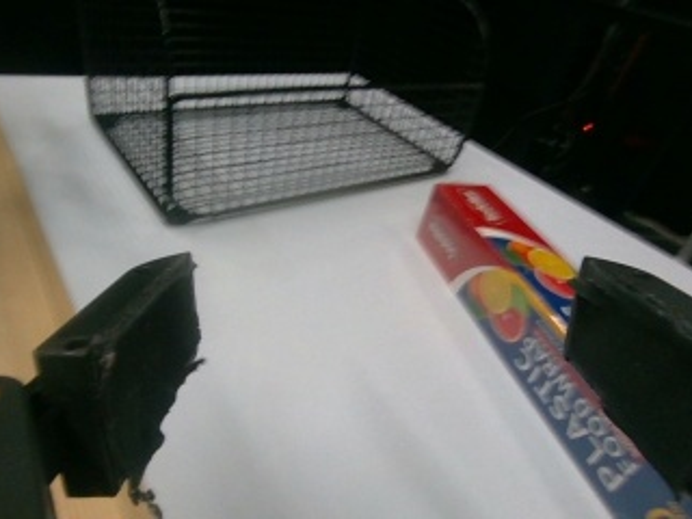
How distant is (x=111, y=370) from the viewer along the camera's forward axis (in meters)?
0.055

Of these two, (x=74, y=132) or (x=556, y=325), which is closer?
(x=556, y=325)

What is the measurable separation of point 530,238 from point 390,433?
0.172 meters

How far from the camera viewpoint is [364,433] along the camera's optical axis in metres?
0.242

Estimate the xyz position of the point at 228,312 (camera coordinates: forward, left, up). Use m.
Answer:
(0.289, 0.073, -0.033)

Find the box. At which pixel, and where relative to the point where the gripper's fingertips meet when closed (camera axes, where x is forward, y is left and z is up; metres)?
(515, 282), offset (0.179, -0.098, -0.008)

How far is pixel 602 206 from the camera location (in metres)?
1.855

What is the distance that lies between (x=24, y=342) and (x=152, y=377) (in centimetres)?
25.0

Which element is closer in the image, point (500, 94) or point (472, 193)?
point (472, 193)

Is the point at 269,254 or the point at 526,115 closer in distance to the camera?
the point at 269,254

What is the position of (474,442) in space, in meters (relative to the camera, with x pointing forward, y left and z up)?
(0.252, -0.068, -0.097)

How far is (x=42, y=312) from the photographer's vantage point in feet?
0.917

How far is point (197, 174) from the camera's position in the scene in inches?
16.18

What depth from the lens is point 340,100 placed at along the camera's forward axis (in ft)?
2.087

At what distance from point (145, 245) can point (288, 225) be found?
10.9cm

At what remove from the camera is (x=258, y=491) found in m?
0.207

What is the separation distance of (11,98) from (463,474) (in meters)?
0.525

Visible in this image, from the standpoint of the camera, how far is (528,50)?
60.42 inches
